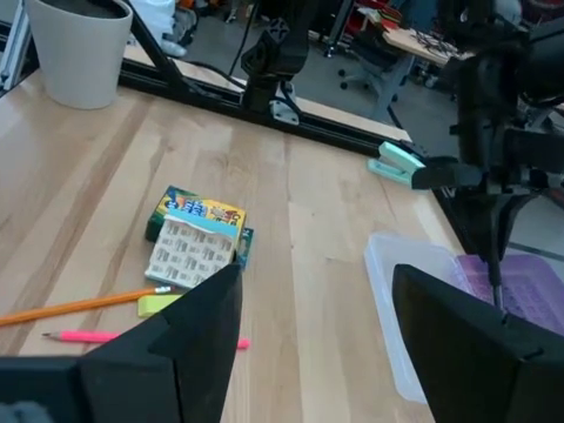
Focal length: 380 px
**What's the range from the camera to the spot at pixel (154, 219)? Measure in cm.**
40.2

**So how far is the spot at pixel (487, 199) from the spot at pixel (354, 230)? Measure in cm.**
21.3

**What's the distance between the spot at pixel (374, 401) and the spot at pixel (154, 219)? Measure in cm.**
28.4

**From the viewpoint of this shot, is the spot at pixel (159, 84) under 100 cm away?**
yes

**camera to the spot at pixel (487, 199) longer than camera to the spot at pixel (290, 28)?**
no

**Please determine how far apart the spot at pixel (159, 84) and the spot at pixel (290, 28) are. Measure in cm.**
24.0

